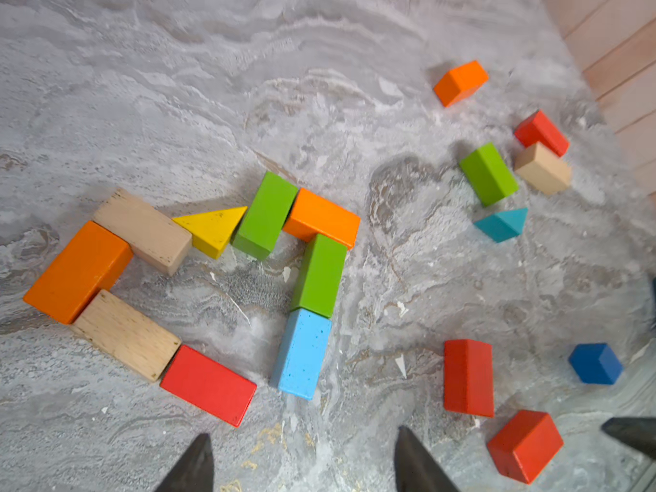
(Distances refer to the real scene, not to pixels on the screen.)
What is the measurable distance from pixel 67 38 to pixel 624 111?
0.799 m

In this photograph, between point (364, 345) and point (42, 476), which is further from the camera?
point (364, 345)

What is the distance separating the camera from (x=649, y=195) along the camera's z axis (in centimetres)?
60.5

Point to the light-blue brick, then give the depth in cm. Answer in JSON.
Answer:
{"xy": [302, 353], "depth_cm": 23.3}

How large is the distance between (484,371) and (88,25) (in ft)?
1.449

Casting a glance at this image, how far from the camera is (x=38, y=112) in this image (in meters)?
0.233

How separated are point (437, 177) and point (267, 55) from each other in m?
0.220

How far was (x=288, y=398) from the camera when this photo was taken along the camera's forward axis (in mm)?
247

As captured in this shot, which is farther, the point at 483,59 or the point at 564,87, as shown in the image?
the point at 564,87

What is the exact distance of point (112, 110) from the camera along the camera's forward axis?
0.836 ft

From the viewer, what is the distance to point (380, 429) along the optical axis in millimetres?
270

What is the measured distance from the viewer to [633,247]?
49.4 cm

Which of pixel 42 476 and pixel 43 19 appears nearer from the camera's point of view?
pixel 42 476

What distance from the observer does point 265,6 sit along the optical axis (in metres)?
0.350

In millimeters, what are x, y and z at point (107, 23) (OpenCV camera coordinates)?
(-193, -182, 275)

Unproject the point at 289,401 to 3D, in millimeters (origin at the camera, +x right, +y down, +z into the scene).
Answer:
(-31, 114, 247)

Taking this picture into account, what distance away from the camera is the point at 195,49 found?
302mm

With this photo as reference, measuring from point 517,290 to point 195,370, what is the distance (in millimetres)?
347
